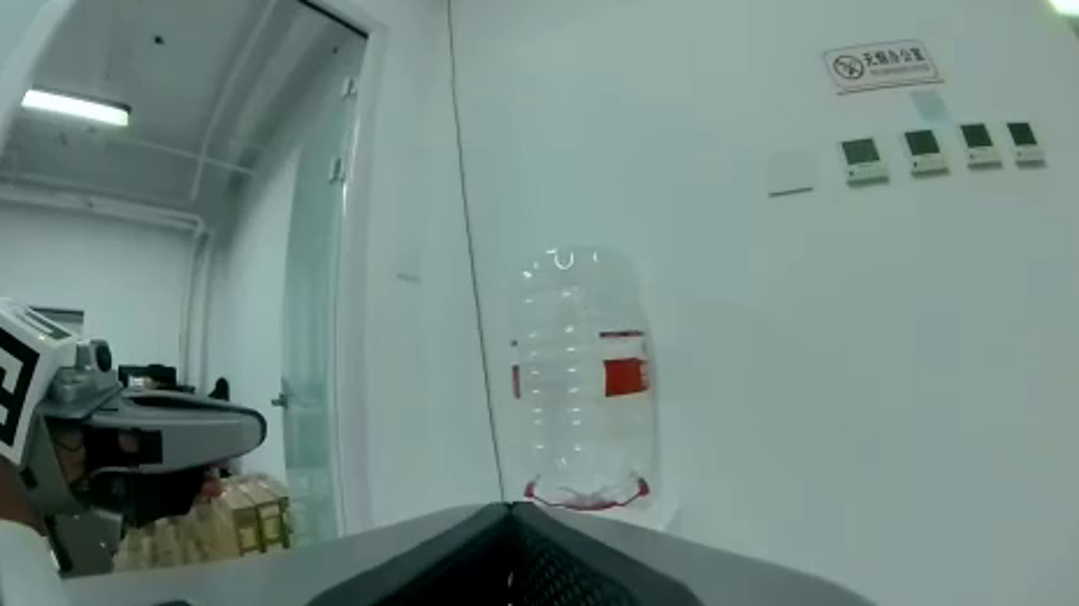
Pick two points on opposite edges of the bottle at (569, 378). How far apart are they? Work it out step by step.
Real size ≈ 21.6 cm
Edge pixels: (519, 382), (651, 374)
Apparent size = sqrt((651 - 519)^2 + (382 - 374)^2) = 132 px
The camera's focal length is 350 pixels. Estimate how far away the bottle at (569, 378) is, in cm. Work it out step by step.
Distance from the camera = focal length * real size / apparent size = 350 * 21.6 / 132 = 57.3 cm
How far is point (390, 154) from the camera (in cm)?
102.8
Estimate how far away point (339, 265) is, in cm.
89.2
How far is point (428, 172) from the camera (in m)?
1.11
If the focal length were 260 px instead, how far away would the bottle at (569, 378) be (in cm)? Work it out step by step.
Distance from the camera = focal length * real size / apparent size = 260 * 21.6 / 132 = 42.5 cm
